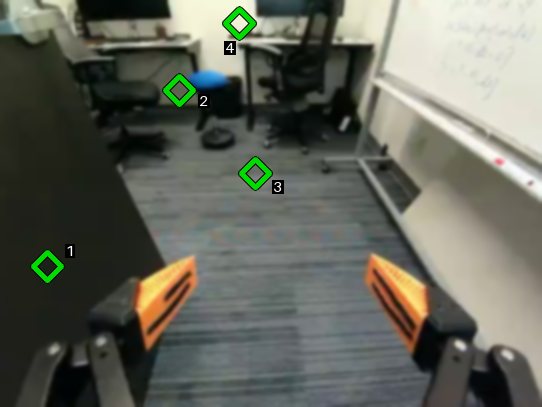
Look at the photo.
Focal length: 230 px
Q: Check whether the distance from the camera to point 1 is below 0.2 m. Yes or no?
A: no
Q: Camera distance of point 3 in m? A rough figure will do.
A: 1.9 m
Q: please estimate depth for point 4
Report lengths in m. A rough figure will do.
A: 2.3 m
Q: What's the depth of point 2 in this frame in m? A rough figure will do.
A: 2.8 m
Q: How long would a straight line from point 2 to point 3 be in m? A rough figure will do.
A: 1.7 m
